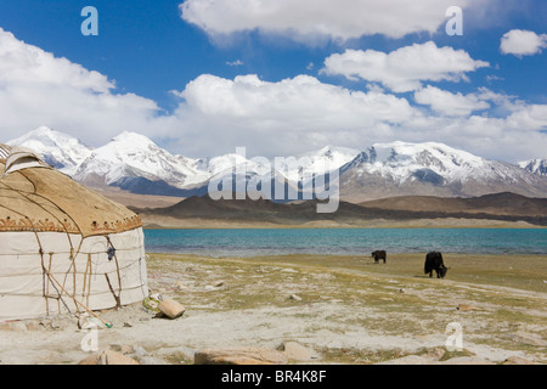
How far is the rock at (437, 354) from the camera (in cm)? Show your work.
Edges: (427, 353), (445, 353)
Actual size ~ 33.5 cm
Apparent size = 445 - 427 = 18 px
Focal length ~ 500 px
Distance = focal length * actual size / apparent size = 500 * 33.5 / 18 = 930.6 cm
